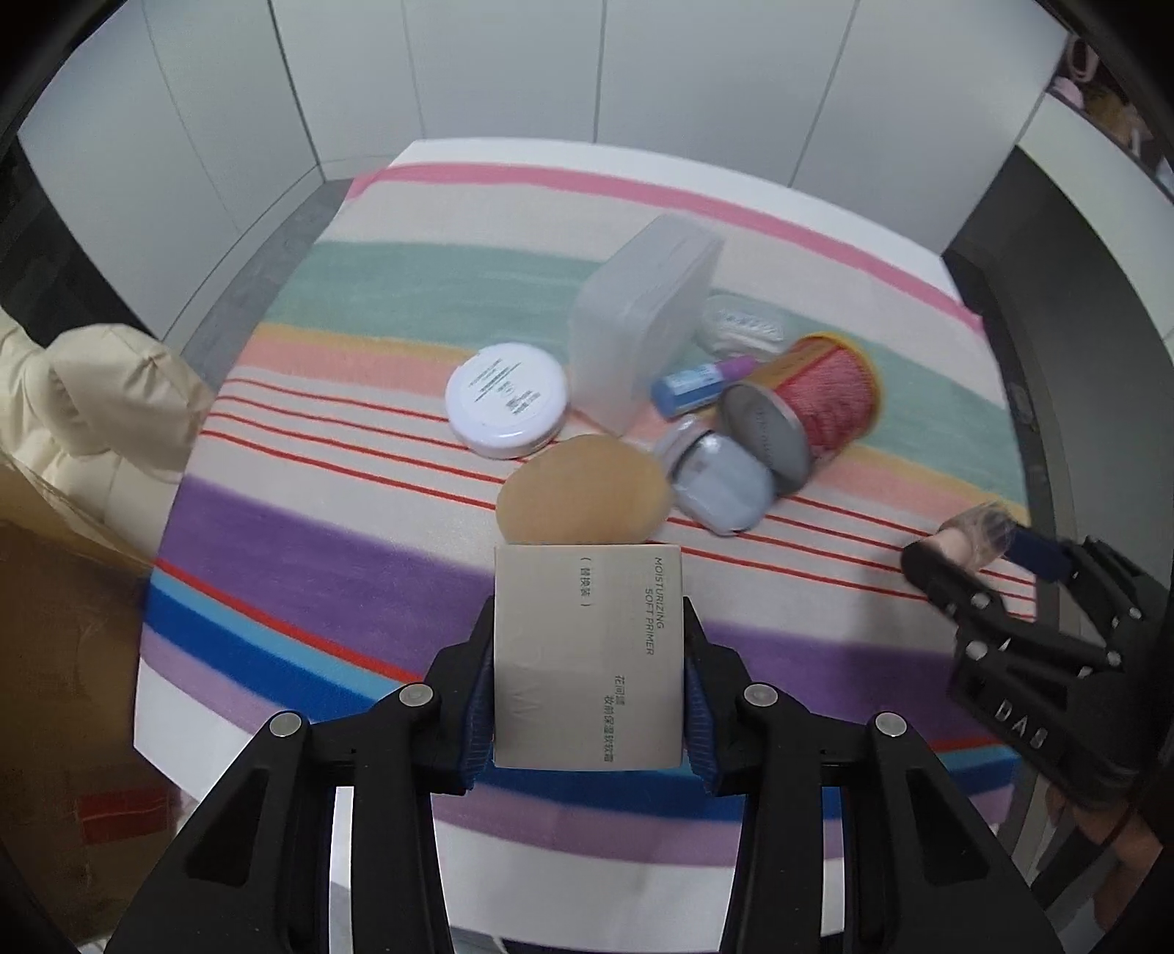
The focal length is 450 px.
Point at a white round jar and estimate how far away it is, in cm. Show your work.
Pixel: (507, 400)
Endpoints: (445, 401), (567, 401)
Size in pixels = 567 - 445 = 122 px
Physical size ~ 5.6 cm
Distance from the camera = focal length * physical size / size in pixels = 450 * 5.6 / 122 = 20.7 cm
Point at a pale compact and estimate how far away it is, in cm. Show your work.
Pixel: (723, 481)
Endpoints: (661, 438), (761, 519)
Size in pixels = sqrt((761 - 661)**2 + (519 - 438)**2) = 129 px
Physical size ~ 5.7 cm
Distance from the camera = focal length * physical size / size in pixels = 450 * 5.7 / 129 = 19.9 cm
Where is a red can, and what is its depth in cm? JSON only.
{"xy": [807, 410], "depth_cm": 15.7}
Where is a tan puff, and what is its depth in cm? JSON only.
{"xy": [582, 492], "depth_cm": 15.3}
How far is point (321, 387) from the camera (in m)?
0.21
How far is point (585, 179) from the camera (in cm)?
28.7
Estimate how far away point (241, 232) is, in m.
0.81
